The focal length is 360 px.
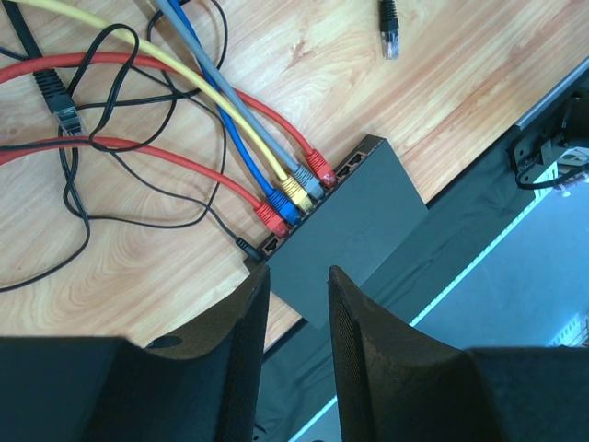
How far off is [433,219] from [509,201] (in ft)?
0.405

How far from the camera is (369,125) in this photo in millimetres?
317

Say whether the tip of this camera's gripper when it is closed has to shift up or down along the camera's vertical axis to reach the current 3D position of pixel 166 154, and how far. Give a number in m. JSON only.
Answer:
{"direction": "up", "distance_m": 0.068}

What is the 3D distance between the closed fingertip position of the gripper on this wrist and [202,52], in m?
0.156

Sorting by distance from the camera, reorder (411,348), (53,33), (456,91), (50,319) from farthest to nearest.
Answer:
(456,91) > (50,319) > (53,33) > (411,348)

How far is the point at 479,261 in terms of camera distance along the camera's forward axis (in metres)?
0.459

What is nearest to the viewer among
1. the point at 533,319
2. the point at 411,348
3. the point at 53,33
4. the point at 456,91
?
the point at 411,348

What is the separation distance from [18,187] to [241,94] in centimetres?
15.3

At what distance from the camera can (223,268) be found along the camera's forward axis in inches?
11.93

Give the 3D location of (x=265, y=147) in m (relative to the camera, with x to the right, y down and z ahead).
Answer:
(-0.026, -0.056, 0.267)

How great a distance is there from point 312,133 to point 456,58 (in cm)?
16.4

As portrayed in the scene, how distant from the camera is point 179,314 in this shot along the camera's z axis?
0.985ft

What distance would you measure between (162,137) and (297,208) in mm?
116

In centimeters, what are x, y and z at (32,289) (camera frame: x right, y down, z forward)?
(-18.3, 4.5, 24.2)

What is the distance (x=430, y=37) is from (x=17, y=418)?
0.362m

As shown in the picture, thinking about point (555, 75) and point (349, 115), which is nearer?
point (349, 115)

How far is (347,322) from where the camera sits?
93mm

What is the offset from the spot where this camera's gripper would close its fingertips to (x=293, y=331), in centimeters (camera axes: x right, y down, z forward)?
(-0.7, 8.9, 21.7)

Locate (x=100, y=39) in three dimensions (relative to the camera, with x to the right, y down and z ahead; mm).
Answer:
(-109, -100, 193)

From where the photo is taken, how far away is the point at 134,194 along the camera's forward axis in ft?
0.822

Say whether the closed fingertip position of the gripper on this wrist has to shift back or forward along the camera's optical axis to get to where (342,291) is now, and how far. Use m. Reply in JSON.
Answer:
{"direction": "back", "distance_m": 0.035}

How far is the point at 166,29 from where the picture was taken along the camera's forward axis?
223 mm

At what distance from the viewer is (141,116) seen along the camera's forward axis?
9.25 inches

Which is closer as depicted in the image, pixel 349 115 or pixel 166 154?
pixel 166 154

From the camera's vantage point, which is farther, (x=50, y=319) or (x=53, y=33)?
(x=50, y=319)

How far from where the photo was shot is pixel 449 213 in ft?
1.321

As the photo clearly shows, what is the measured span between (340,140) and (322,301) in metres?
0.147
